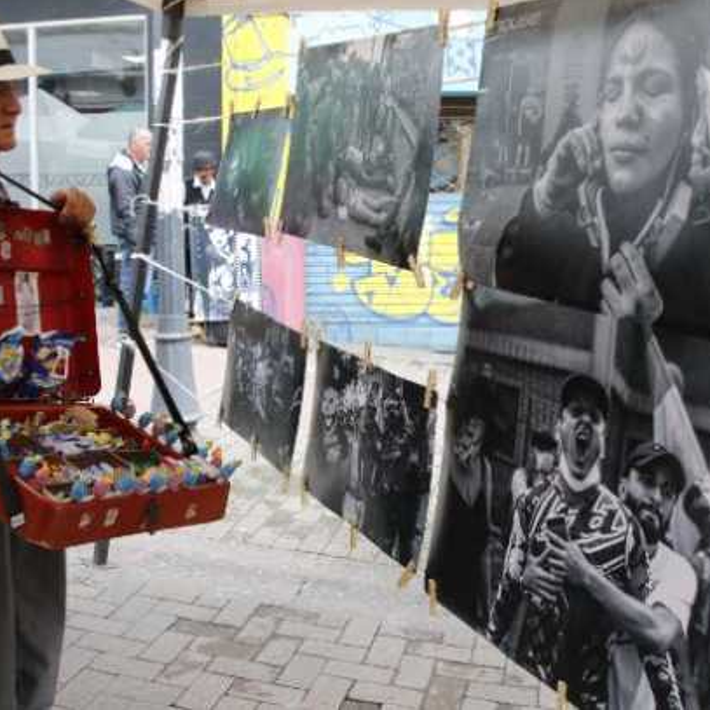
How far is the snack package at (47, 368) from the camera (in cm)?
240.6
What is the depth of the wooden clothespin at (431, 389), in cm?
290.6
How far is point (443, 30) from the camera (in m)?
2.770
